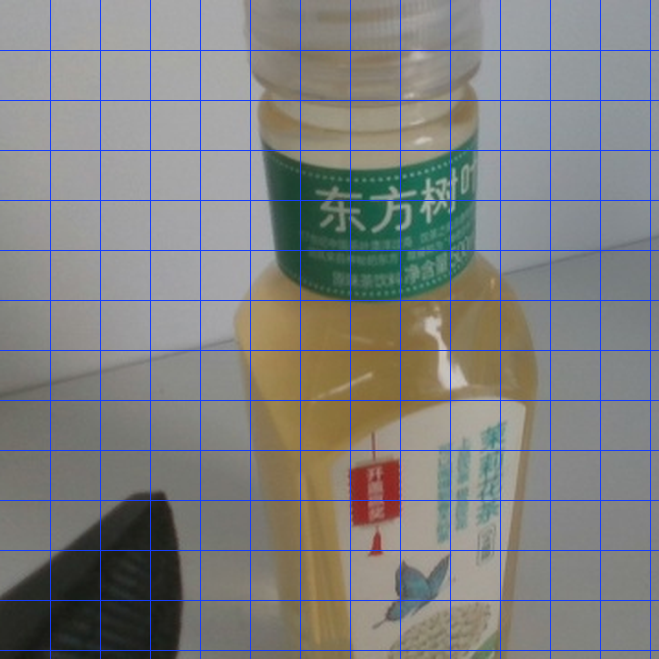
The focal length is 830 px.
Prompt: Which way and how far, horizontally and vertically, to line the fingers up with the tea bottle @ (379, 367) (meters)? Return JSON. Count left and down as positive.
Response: {"left_m": 0.010, "down_m": -0.006}

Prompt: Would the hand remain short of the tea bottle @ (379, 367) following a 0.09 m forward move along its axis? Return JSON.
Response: {"estimate": false}

